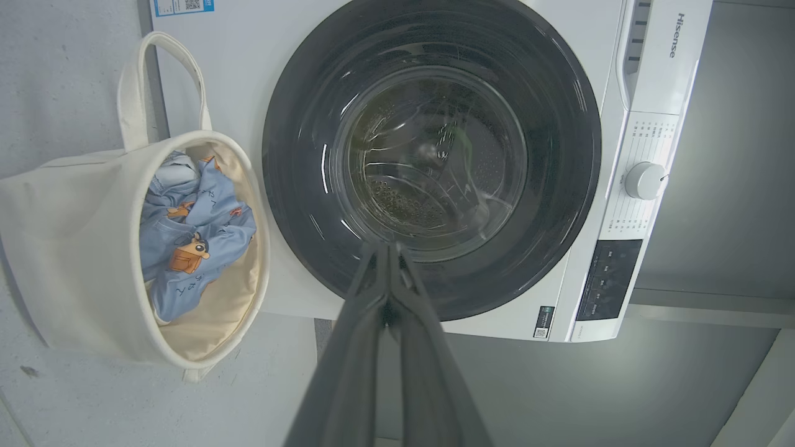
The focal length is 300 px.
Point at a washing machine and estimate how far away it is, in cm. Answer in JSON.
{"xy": [456, 126], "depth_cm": 49.1}
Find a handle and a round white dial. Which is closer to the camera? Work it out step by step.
Handle: pixel (131, 104), depth ≈ 30.5 cm
Round white dial: pixel (644, 182), depth ≈ 43.8 cm
Compare the depths: 30.5 < 43.8
Answer: handle
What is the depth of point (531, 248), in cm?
46.0
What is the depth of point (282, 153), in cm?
46.7
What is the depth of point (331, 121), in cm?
47.8
